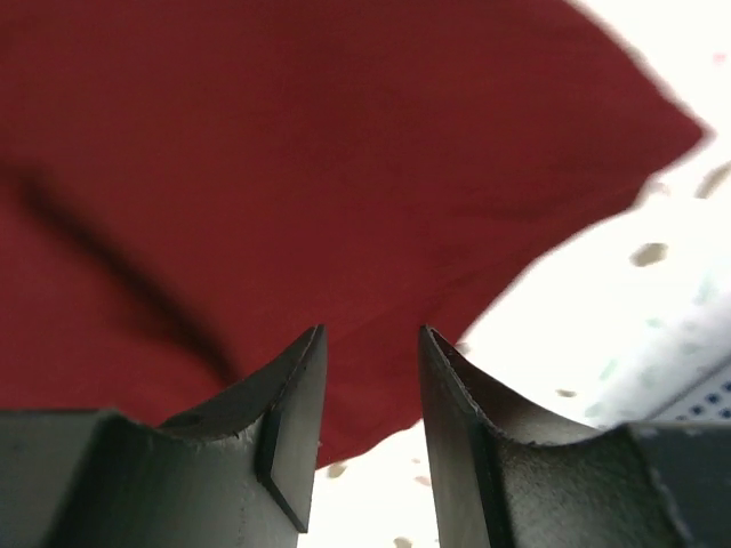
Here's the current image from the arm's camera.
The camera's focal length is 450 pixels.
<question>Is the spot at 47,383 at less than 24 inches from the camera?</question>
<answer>yes</answer>
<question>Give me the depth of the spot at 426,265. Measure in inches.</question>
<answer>That's 8.5 inches.</answer>
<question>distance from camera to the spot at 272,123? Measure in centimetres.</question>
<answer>Roughly 18.3 centimetres from the viewpoint.</answer>
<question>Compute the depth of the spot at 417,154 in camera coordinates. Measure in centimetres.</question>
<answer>Close to 19.0 centimetres.</answer>
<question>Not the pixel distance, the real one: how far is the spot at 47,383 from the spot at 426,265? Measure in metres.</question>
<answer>That's roughly 0.226 metres.</answer>
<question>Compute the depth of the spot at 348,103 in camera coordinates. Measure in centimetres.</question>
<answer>Estimated at 18.0 centimetres.</answer>
